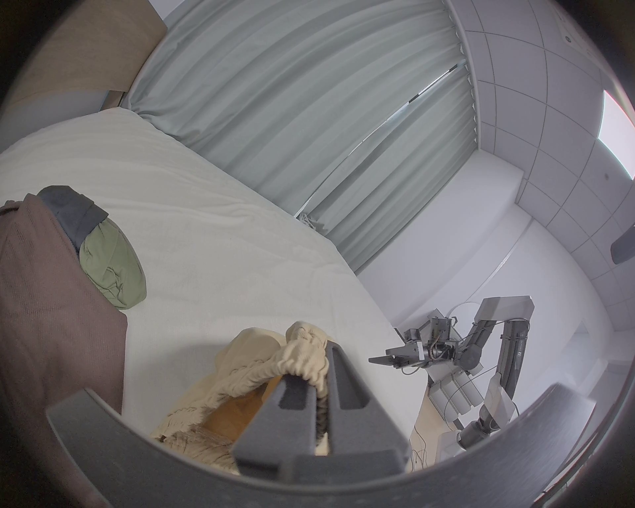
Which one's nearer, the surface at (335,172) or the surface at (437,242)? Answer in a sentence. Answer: The surface at (335,172) is closer to the camera.
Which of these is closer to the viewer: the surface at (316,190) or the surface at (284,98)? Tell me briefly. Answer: the surface at (284,98)
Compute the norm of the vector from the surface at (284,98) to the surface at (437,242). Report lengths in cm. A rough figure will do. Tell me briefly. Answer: Roughly 223 centimeters in a straight line.
